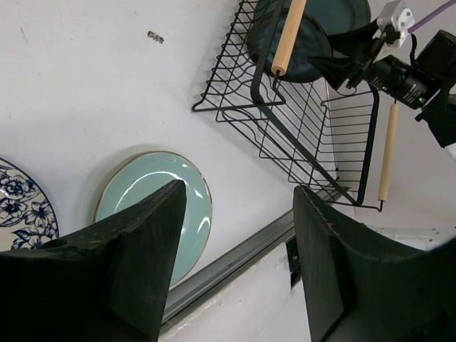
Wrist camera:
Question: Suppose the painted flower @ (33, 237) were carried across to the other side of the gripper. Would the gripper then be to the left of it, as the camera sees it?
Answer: Yes

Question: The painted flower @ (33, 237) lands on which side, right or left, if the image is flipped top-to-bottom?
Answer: Left

